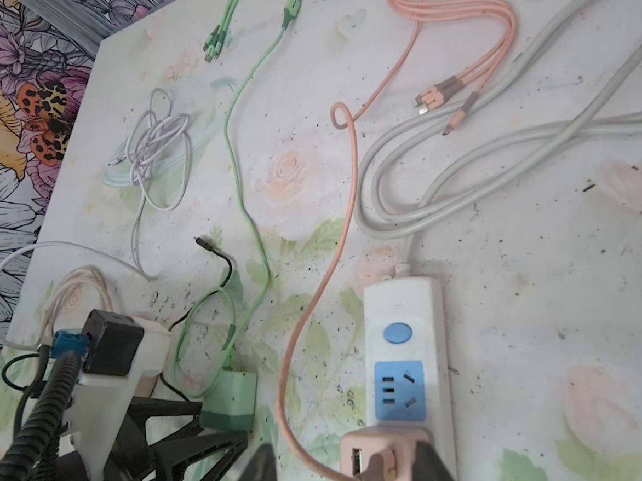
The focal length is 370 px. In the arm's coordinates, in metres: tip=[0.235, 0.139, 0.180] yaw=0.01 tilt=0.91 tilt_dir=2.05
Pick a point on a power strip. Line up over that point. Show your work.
Power strip: at (401, 314)
Spot straight below the gripper: (474, 413)
Error right in the picture ≈ -0.035 m
Error up in the picture ≈ 0.057 m
Picture right, in the arm's axes = (cos(yaw), sin(yaw)) = (cos(0.01), sin(0.01)) = (1.000, 0.010)
Picture up, in the arm's axes = (-sin(yaw), cos(yaw)) = (-0.010, 1.000)
Move = error right · picture right + error up · picture up = -0.035 · (1.000, 0.010) + 0.057 · (-0.010, 1.000) = (-0.036, 0.057) m
Goal = tip + move = (0.235, 0.139) + (-0.036, 0.057) = (0.199, 0.196) m
Length of the move = √((-0.036)² + 0.057²) = 0.067 m
Lined up before moving (within 0.02 m)? 0.067 ≥ 0.02, so no
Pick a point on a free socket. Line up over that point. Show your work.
Free socket: at (399, 388)
Spot straight below the gripper: (474, 413)
Error right in the picture ≈ -0.040 m
Error up in the picture ≈ 0.013 m
Picture right, in the arm's axes = (cos(yaw), sin(yaw)) = (cos(0.01), sin(0.01)) = (1.000, 0.010)
Picture up, in the arm's axes = (-sin(yaw), cos(yaw)) = (-0.010, 1.000)
Move = error right · picture right + error up · picture up = -0.040 · (1.000, 0.010) + 0.013 · (-0.010, 1.000) = (-0.040, 0.013) m
Goal = tip + move = (0.235, 0.139) + (-0.040, 0.013) = (0.195, 0.152) m
Length of the move = √((-0.040)² + 0.013²) = 0.042 m
Lined up before moving (within 0.02 m)? 0.042 ≥ 0.02, so no
